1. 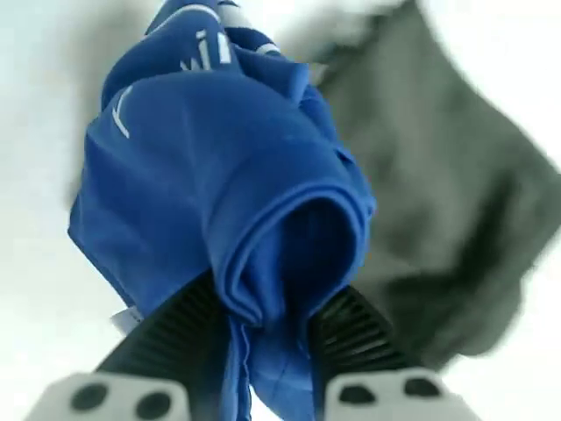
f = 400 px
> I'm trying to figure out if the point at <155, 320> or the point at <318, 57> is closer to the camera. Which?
the point at <155, 320>
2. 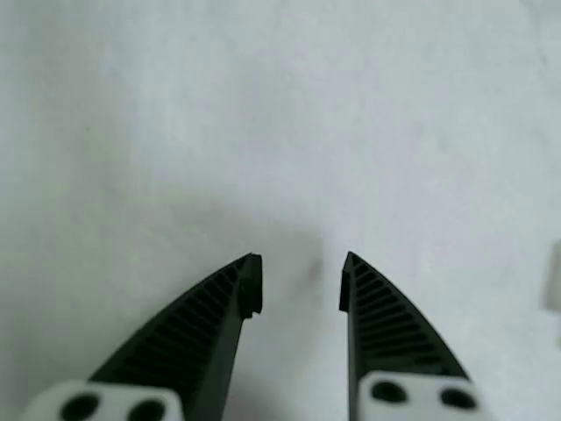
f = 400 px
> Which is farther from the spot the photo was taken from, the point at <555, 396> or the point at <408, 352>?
the point at <555, 396>
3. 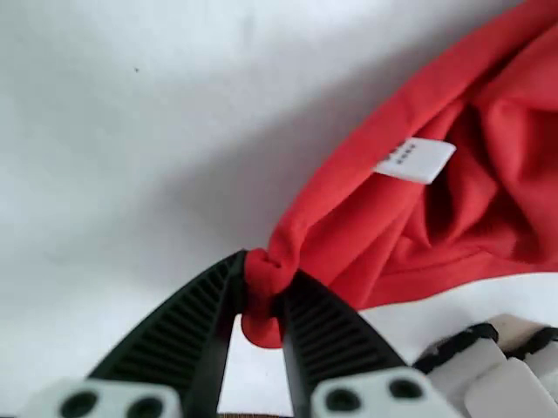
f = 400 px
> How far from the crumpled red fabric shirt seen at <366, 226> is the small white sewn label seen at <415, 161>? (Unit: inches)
1.3 inches
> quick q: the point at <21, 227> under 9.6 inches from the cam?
yes
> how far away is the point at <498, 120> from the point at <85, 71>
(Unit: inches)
5.4 inches
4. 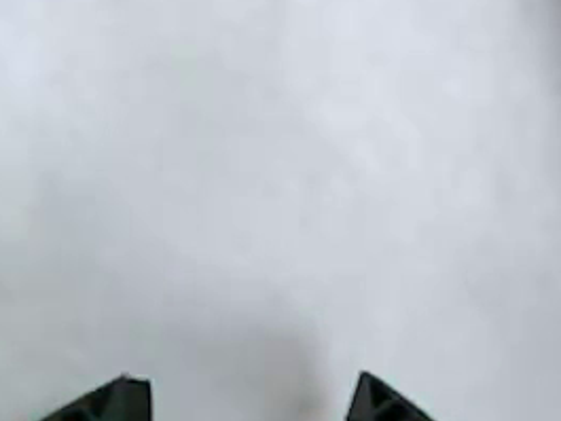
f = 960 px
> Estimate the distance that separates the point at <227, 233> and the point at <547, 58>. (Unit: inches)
2.2 inches
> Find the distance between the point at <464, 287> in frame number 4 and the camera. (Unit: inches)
6.3 inches
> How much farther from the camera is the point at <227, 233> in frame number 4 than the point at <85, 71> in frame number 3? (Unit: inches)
1.5 inches
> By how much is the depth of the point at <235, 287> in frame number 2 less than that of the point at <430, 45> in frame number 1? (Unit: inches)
6.0 inches
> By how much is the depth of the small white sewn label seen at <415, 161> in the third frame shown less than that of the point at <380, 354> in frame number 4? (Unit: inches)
1.2 inches
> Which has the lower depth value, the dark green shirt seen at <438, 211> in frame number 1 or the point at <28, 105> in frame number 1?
the point at <28, 105> in frame number 1
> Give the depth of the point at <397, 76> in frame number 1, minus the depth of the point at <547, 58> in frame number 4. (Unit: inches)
4.0 inches
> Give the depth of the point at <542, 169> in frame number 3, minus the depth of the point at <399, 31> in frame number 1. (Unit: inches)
-4.1 inches
